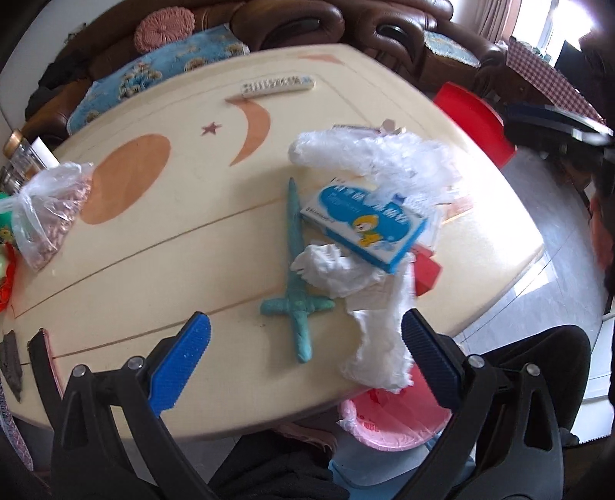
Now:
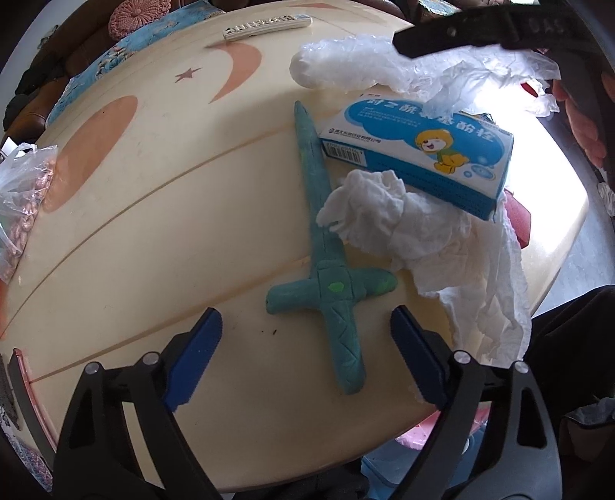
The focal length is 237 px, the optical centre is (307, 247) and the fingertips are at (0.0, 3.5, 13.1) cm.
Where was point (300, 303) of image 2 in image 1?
[279, 310]
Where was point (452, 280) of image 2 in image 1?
[373, 306]
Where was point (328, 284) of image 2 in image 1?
[294, 301]
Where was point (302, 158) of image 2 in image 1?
[288, 225]
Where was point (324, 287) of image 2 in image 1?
[292, 303]
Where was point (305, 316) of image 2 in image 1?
[280, 318]
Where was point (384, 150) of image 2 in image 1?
[334, 228]
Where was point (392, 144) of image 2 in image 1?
[339, 224]
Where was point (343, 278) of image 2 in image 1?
[302, 299]
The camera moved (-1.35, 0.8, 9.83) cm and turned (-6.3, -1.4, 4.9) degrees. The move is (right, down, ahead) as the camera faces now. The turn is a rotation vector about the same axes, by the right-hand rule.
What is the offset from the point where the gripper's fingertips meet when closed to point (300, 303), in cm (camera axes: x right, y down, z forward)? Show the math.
Match in image 1: (279, 310)
Lens distortion: too large to triangulate
Estimated depth: about 11.4 cm
Right of the camera = (x - centre x) * depth / focal length = (300 - 307) * 11.4 / 237 = -0.3 cm
Down from the camera = (y - centre y) * depth / focal length = (303 - 247) * 11.4 / 237 = 2.7 cm
Offset = (right, down, depth) - fingertips = (-0.3, 2.7, 11.4) - (0.0, 3.5, 13.1) = (-0.3, -0.8, -1.7) cm
If I closed now, would that point be between the fingertips? maybe
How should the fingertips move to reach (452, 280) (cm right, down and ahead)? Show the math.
Match in image 1: (373, 306)
Lens distortion: too large to triangulate
Estimated depth: about 11.1 cm
Right of the camera: about 7.9 cm
Down from the camera: about 1.8 cm
Offset = (right, down, depth) - fingertips = (7.9, 1.8, 11.1) - (0.0, 3.5, 13.1) = (7.9, -1.7, -2.0) cm
If I closed now, would that point be between the fingertips? no
